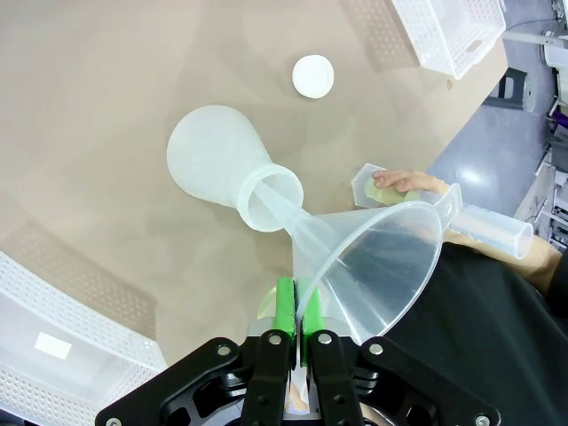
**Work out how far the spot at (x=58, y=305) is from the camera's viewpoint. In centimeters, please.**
29.4 cm

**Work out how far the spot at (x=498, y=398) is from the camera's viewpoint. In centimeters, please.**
29.3 cm

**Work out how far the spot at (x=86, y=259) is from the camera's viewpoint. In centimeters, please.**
32.6 cm

